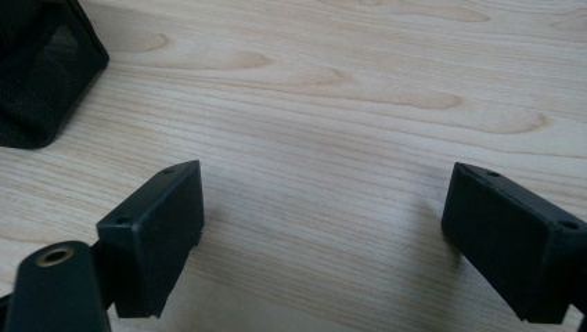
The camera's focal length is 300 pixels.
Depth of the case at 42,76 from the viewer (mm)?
approx. 106 mm
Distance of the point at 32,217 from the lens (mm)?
approx. 102 mm
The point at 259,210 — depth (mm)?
approx. 103 mm
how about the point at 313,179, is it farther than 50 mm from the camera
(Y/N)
Y
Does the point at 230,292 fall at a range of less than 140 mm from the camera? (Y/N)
Y
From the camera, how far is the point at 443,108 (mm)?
approx. 123 mm
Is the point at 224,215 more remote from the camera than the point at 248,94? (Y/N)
N
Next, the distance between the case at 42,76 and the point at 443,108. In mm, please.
approx. 152 mm
